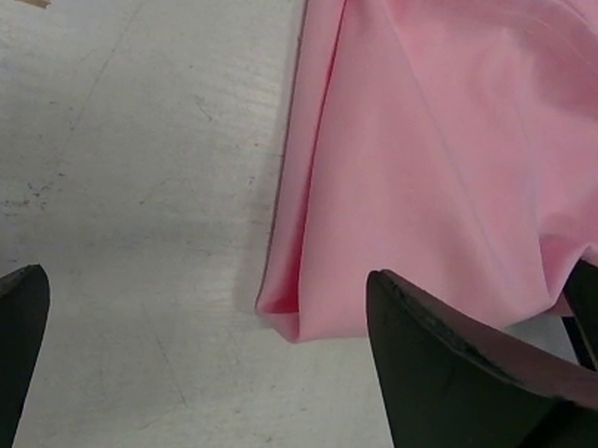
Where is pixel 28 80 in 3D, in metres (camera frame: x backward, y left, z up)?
(-0.160, 0.078, 0.042)

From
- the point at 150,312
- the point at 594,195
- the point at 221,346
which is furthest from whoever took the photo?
the point at 594,195

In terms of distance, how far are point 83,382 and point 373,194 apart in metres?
0.13

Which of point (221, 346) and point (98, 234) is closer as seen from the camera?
point (98, 234)

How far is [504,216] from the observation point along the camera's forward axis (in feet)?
0.92

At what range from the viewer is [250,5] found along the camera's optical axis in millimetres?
200

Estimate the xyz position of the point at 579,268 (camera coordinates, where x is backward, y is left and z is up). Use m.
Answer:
(-0.318, -0.144, -0.023)

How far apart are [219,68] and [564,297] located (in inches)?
8.95

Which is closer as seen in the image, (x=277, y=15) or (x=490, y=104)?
(x=277, y=15)

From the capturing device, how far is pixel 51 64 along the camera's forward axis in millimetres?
163

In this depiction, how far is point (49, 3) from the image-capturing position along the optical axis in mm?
159

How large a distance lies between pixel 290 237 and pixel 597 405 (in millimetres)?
164

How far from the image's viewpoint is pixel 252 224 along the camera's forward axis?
0.724 ft

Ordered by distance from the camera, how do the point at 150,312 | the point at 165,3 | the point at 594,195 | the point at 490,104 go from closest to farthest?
1. the point at 165,3
2. the point at 150,312
3. the point at 490,104
4. the point at 594,195

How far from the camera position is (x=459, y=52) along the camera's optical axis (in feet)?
0.83

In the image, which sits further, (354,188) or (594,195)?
(594,195)

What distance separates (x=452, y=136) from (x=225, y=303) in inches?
4.77

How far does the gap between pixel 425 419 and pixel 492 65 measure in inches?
7.83

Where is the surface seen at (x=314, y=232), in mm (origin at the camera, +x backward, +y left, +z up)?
(-221, -5, -3)

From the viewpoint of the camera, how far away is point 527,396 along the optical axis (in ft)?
0.25

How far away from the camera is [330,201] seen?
22.2 cm

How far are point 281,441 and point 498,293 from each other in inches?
4.50

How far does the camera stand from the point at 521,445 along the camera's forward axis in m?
0.08
